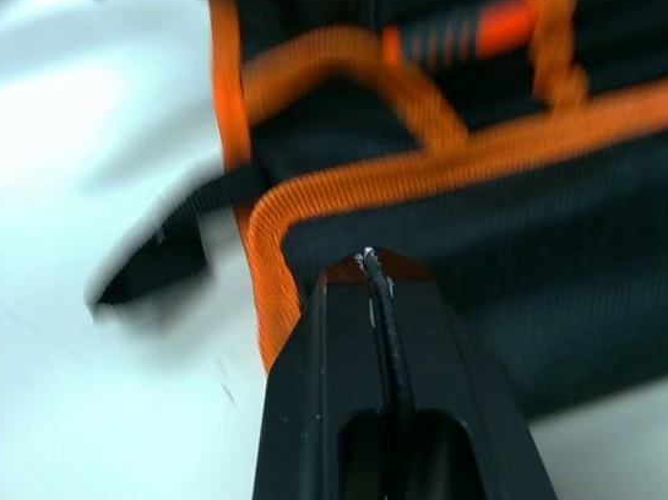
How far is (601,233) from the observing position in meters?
0.11

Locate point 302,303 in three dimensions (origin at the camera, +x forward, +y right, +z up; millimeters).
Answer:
(106, -7, -12)

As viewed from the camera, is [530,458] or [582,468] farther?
[582,468]

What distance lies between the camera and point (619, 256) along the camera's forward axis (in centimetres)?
10.6

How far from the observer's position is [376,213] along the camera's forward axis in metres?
0.12

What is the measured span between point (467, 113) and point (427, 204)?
3.2cm

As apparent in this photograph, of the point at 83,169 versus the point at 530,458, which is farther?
the point at 83,169

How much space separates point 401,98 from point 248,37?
0.05 m

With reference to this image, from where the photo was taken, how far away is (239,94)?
5.17 inches

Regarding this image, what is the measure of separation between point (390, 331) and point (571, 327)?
0.05 m

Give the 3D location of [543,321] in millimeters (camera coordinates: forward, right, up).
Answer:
(100, 43, -15)

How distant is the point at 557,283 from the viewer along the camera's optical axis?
104mm

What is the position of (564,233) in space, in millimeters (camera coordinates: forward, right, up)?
(108, 51, 4)

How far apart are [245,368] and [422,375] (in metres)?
0.06

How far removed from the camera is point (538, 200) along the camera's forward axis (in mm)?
112

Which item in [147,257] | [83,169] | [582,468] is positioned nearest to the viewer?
[582,468]

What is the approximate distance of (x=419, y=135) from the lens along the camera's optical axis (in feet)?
0.41

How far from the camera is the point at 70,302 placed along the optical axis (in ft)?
0.40

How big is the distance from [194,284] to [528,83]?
0.10 metres

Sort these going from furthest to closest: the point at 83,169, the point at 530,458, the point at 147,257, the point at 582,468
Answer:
1. the point at 83,169
2. the point at 147,257
3. the point at 582,468
4. the point at 530,458

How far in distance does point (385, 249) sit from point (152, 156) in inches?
3.46

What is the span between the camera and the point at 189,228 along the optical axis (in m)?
0.12
